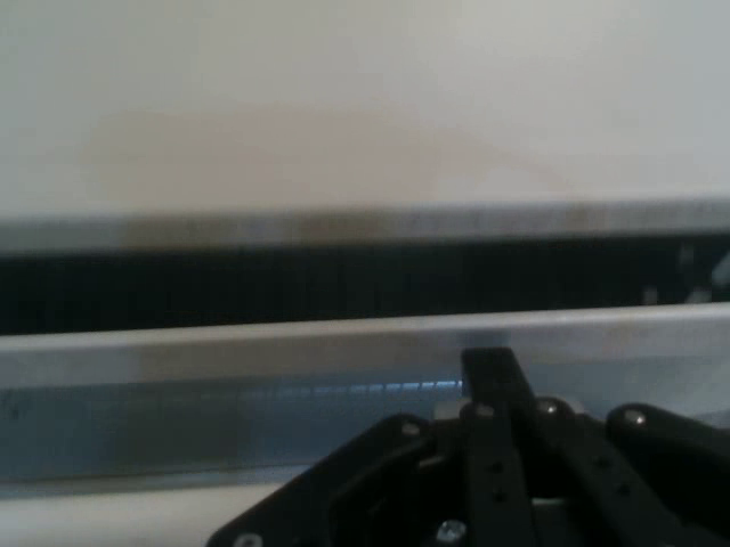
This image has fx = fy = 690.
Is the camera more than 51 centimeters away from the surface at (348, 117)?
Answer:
no
